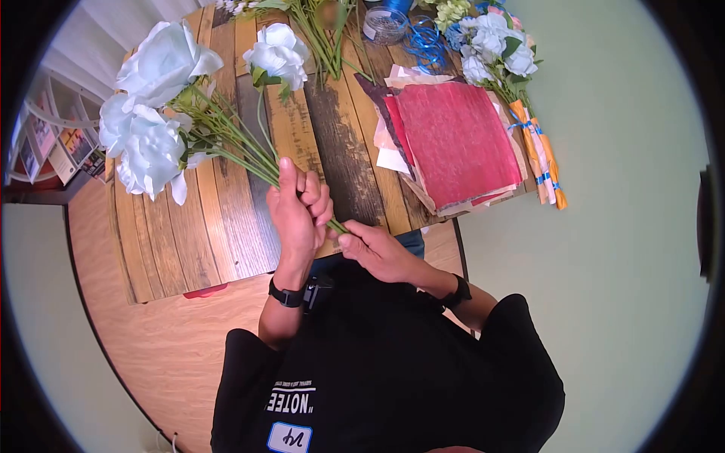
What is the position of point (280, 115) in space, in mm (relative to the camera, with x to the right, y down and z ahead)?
(-151, -205, 388)

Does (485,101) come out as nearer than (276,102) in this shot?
No

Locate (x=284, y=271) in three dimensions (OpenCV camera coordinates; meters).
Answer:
(-0.104, 0.066, 0.305)

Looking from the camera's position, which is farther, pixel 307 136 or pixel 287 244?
pixel 307 136

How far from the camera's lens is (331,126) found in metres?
0.403

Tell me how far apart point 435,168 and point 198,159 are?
1.335 ft

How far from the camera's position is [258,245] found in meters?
0.384

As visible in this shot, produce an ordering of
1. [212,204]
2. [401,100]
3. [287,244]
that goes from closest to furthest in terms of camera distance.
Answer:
1. [287,244]
2. [212,204]
3. [401,100]

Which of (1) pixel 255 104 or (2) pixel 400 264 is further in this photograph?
(1) pixel 255 104

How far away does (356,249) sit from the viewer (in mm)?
320

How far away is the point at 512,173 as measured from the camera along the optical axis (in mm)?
450

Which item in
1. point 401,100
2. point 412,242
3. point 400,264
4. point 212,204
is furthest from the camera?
point 412,242

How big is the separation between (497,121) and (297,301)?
565 millimetres

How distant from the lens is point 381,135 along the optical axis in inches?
16.06

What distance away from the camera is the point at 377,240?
1.058ft

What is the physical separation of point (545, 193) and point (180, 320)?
177.1 centimetres

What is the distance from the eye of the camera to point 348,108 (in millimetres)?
407

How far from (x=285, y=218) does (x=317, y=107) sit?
0.253 m

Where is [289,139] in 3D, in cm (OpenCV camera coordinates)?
(-12.8, -15.3, 38.9)

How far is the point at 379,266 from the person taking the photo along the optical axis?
322mm

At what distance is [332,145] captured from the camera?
15.87 inches

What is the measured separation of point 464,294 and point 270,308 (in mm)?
324

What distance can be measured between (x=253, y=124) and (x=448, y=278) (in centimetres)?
44.6
